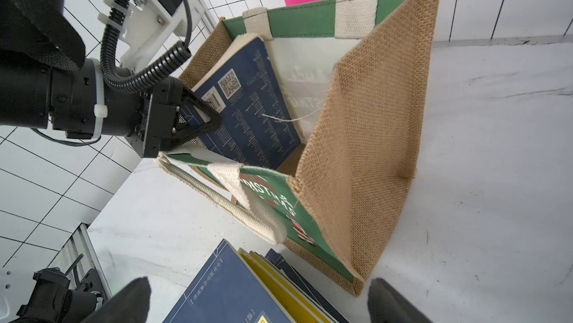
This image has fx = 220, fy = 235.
remaining end effector advance to the navy book @ [252, 112]? Give it in centimetres.
24.4cm
In the wrist cam, what up/down offset separates the end effector's pointing axis from the navy book @ [252, 112]? Give it in centimetres.
Up: 0.7cm
Which way should I jog the tool to line it up with the navy book @ [252, 112], left or right?
Left
